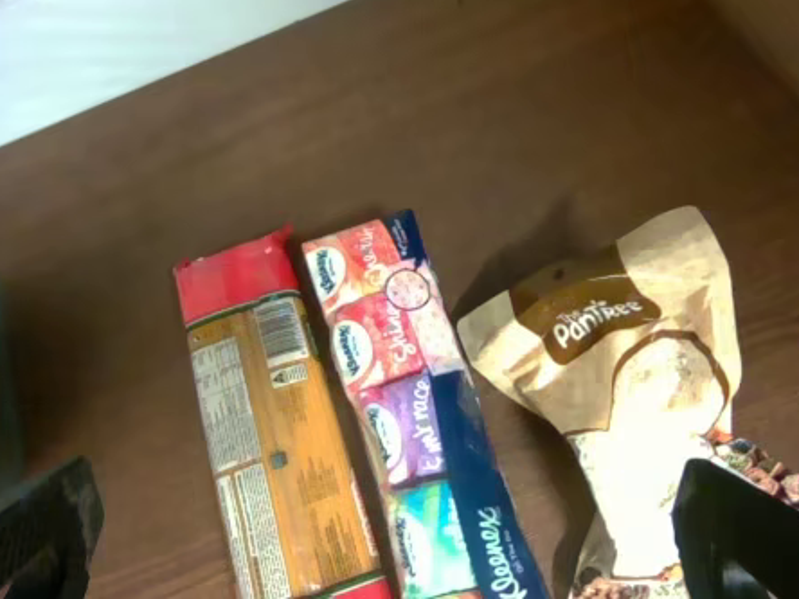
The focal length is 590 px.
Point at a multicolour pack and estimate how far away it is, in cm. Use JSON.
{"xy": [459, 547], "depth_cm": 28.0}
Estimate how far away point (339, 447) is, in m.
0.348
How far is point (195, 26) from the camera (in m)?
0.506
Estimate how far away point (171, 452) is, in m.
0.389
